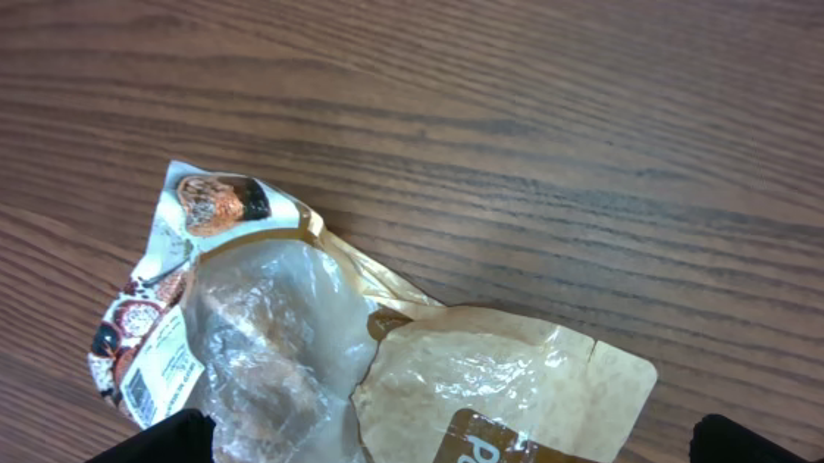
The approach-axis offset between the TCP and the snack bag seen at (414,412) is 7.5 centimeters.
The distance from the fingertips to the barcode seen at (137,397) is 17.6 centimeters.
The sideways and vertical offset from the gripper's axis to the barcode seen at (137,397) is 14.0 centimeters left and 6.5 centimeters down.
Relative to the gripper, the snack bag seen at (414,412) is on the left.
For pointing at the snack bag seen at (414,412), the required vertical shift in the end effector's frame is down.
